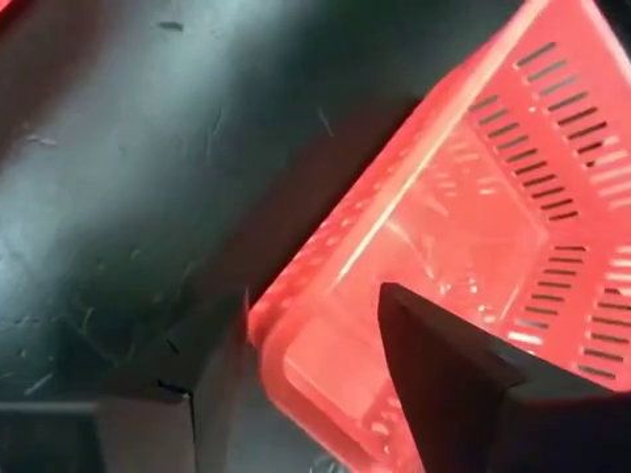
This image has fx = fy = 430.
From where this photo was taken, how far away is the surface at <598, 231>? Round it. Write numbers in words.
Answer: Eighteen centimetres.
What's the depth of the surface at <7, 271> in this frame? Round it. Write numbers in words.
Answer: Ten centimetres.
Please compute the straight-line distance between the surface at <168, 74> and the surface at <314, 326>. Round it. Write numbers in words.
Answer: Nine centimetres.
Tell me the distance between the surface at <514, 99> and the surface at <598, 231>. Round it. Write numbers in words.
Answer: Seven centimetres.
